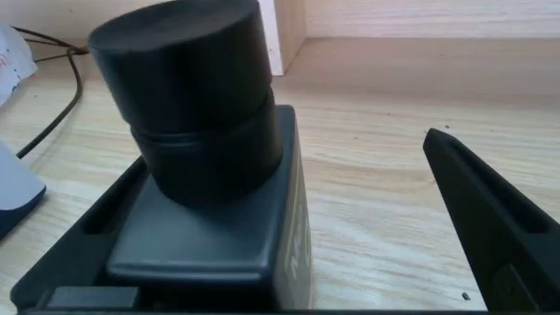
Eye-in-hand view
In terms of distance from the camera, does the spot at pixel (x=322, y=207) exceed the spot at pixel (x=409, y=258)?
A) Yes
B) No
A) Yes

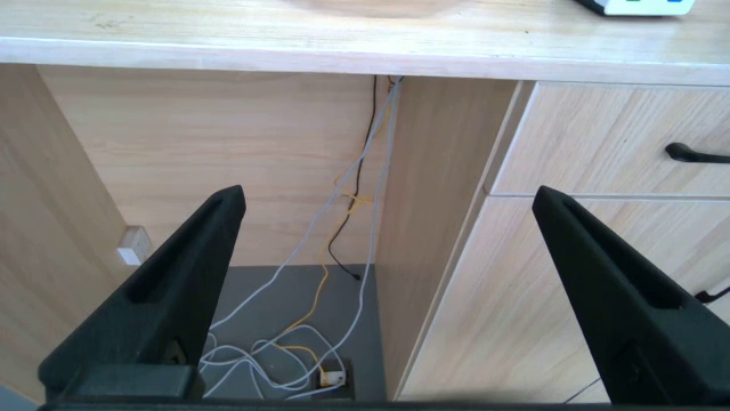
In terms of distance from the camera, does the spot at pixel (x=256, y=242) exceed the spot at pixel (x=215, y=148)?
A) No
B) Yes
B) Yes

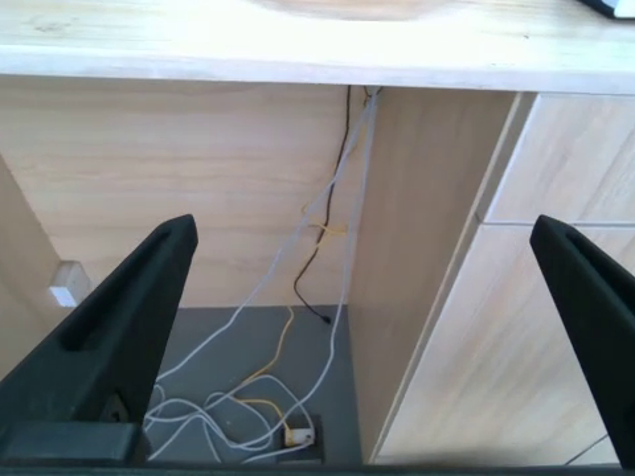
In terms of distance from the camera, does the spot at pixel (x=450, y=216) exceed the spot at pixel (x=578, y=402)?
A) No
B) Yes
A) No

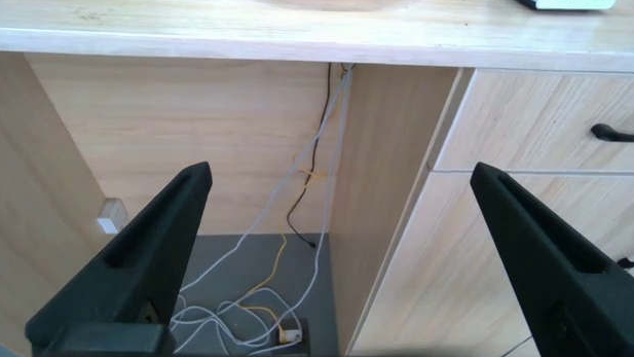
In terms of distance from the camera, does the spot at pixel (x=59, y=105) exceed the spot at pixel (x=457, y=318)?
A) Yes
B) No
A) Yes

